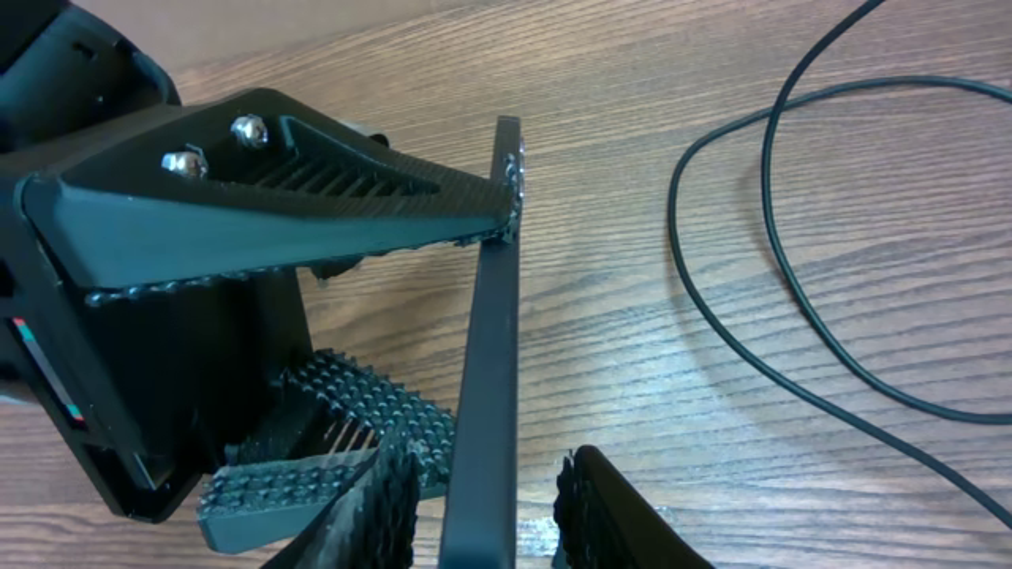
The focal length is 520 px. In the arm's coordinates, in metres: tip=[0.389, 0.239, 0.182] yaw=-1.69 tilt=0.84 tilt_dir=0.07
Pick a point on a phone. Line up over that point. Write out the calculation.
Phone: pixel (486, 348)
Going straight down, the gripper lands at: (500, 471)
Gap right in the image ≈ 0.002 m
Gap up in the image ≈ 0.018 m
Image right, in the arm's axes = (cos(yaw), sin(yaw)) = (cos(-1.69), sin(-1.69)) = (-0.119, -0.993)
Image up, in the arm's axes = (-sin(yaw), cos(yaw)) = (0.993, -0.119)
Move = gap right * image right + gap up * image up = 0.002 * (-0.119, -0.993) + 0.018 * (0.993, -0.119) = (0.018, -0.004) m
Target = tip + move = (0.389, 0.239) + (0.018, -0.004) = (0.407, 0.235) m
Length of the move = sqrt(0.018^2 + (-0.004)^2) = 0.018 m
Lined up to begin with (within 0.02 m)? 0.018 < 0.02, so yes
